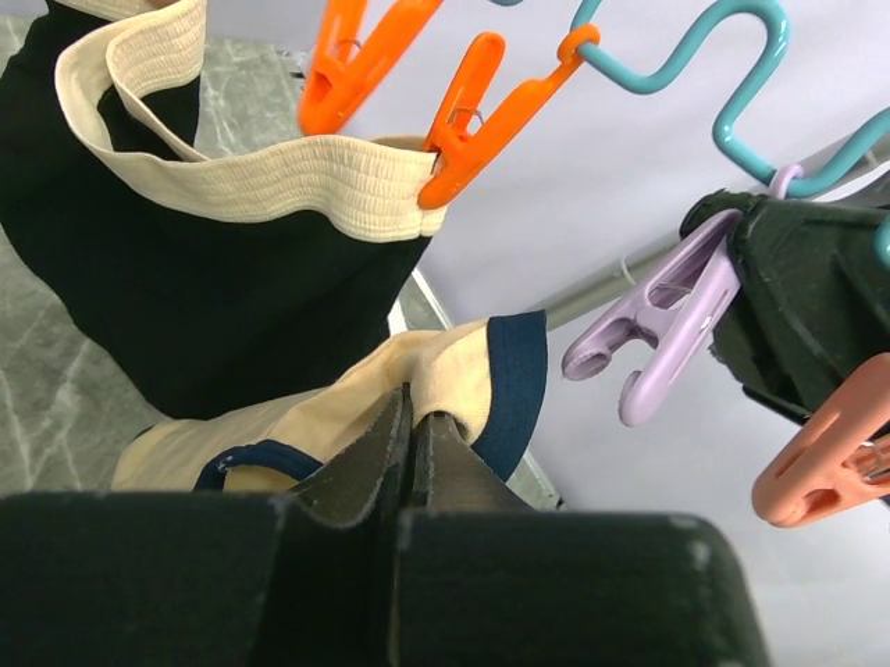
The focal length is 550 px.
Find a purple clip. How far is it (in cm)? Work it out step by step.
Location: (697, 271)
Endpoints: (639, 283), (706, 337)
Apparent span = √((706 − 639)² + (337 − 283)²) = 86 px
True span ≈ 2.2 cm
Distance = focal length × true span ÷ apparent span = 550 × 2.2 ÷ 86 = 14.1 cm
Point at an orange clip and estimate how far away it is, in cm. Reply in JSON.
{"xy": [465, 153], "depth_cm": 18.3}
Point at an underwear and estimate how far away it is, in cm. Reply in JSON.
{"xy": [260, 256], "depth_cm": 20.8}
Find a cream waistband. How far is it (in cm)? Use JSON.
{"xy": [366, 184], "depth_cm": 18.4}
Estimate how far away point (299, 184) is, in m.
0.183
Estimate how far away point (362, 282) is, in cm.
22.5
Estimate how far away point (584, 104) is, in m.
0.531
